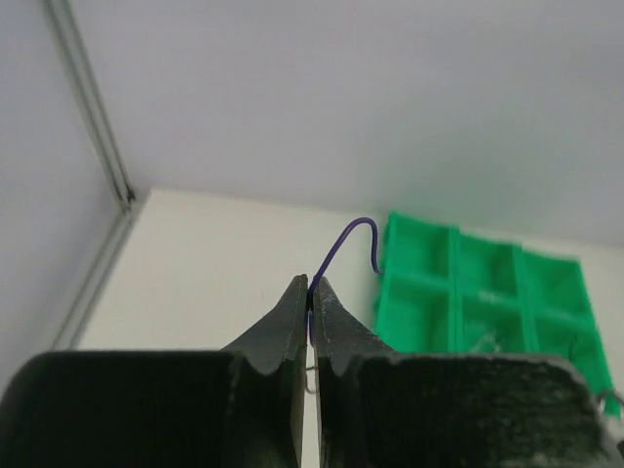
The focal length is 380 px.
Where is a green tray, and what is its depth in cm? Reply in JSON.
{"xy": [460, 292], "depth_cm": 63.4}
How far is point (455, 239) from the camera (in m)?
0.713
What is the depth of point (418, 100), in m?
0.613
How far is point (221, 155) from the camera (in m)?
0.726
